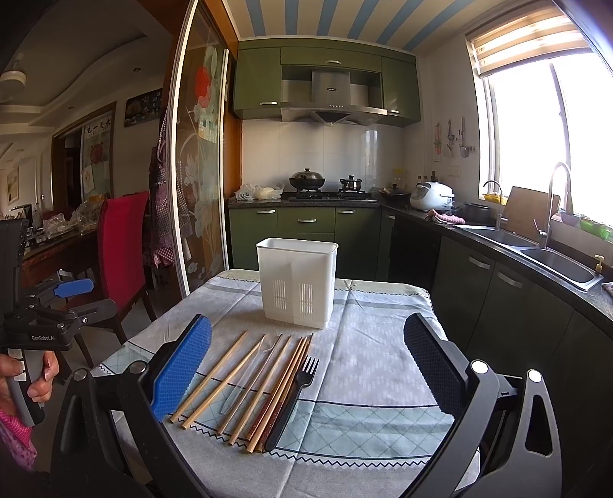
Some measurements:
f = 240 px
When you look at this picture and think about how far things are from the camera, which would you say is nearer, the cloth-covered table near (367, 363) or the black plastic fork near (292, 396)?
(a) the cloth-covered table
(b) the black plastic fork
b
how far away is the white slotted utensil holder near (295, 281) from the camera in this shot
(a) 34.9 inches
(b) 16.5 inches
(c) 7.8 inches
b
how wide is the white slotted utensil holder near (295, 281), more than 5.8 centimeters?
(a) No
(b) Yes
b
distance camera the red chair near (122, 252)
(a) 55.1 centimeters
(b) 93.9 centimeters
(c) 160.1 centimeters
b
